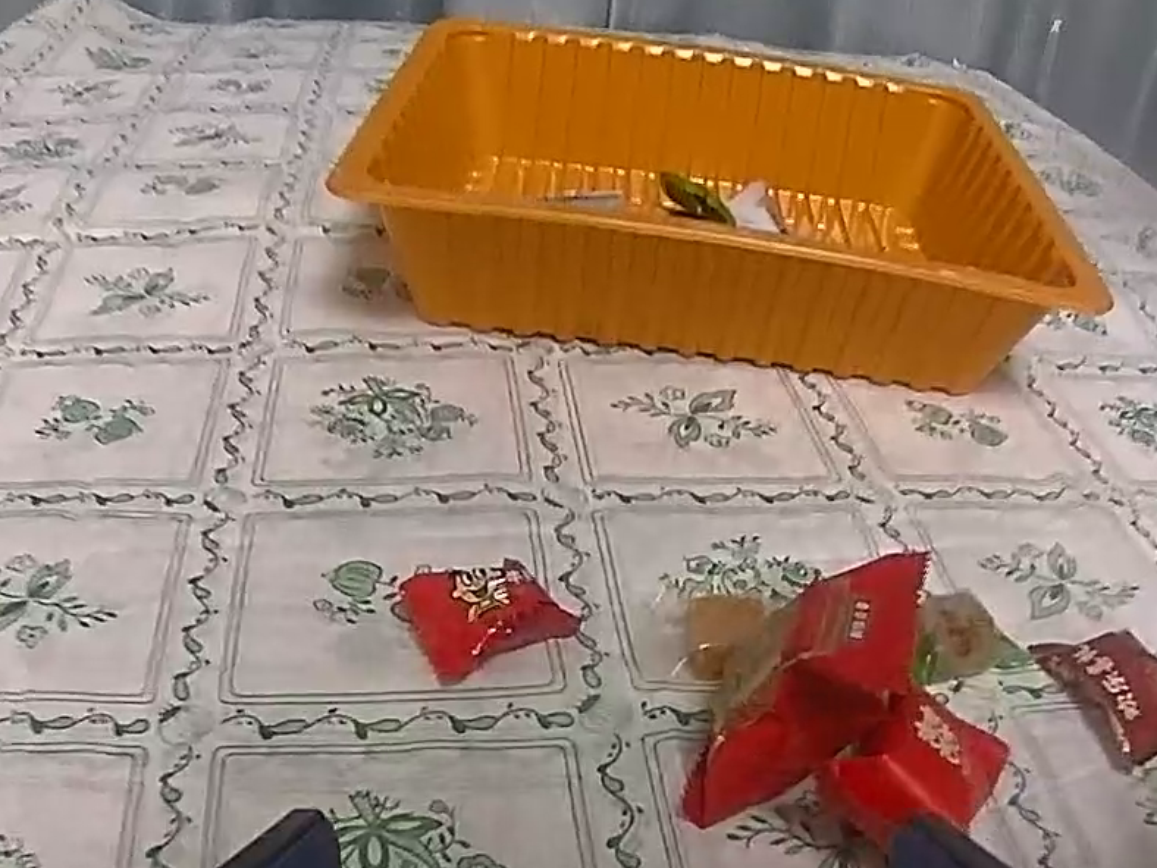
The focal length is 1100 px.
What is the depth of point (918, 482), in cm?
35.6
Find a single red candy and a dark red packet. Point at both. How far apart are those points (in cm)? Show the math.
Single red candy: pixel (486, 619), depth ≈ 26.8 cm
Dark red packet: pixel (1125, 695), depth ≈ 27.7 cm
Difference across the image ≈ 17.3 cm
Depth difference = 27.7 - 26.8 = 0.9 cm
Distance = sqrt(difference across the image^2 + depth difference^2) = sqrt(17.3^2 + 0.9^2) = 17.3 cm
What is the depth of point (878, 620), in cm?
23.1
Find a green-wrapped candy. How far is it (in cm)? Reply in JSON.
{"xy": [963, 641], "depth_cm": 29.7}
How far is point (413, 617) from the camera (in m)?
0.271
